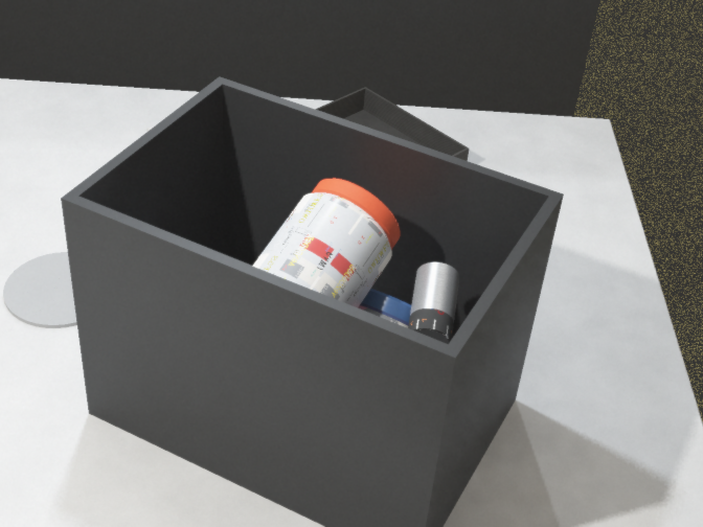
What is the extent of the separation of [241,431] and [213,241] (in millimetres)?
223

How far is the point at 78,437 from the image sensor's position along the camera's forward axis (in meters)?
0.877

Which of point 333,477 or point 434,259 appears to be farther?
point 434,259

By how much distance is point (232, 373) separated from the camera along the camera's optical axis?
0.775 meters

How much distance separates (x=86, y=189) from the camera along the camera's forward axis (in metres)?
0.767

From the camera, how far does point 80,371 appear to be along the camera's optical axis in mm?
933

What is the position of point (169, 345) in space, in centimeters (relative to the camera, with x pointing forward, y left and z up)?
(79.2, 13.2, -6.0)

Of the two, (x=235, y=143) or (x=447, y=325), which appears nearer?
(x=447, y=325)

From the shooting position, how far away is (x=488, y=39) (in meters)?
1.478

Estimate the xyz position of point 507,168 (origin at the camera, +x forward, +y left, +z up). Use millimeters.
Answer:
(1213, -174, 105)

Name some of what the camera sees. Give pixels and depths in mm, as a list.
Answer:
- jar [334, 242]: 783 mm
- battery [434, 301]: 799 mm

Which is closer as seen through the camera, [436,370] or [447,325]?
[436,370]

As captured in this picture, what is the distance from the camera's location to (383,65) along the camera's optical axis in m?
1.507

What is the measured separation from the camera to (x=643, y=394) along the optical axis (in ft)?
3.136

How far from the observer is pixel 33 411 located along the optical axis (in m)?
0.896

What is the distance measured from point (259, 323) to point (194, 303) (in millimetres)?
53

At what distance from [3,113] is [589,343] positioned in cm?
69.7

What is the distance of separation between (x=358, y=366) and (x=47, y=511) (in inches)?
11.23
